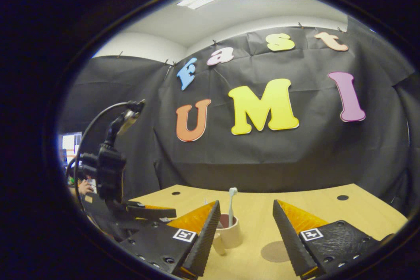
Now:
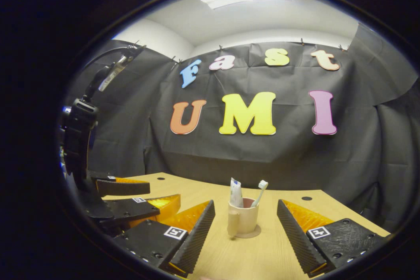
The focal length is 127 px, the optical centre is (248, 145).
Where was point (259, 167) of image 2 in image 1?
[284, 169]
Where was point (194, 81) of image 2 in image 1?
[193, 80]
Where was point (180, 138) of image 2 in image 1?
[189, 146]
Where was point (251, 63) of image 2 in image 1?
[253, 51]
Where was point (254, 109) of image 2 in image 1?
[268, 100]
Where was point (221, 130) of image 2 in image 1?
[234, 131]
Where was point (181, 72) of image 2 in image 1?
[178, 73]
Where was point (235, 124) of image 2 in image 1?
[249, 121]
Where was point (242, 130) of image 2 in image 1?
[259, 127]
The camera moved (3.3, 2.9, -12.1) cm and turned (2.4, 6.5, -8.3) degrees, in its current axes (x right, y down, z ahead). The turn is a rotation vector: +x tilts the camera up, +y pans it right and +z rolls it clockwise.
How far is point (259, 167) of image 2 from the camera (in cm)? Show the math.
Match in image 1: (284, 169)
Lens distortion: too large to triangulate
Depth by eye: about 72.5 cm
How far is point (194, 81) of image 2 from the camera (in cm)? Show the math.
Match in image 1: (193, 80)
Lens distortion: too large to triangulate
Depth by eye: about 94.4 cm
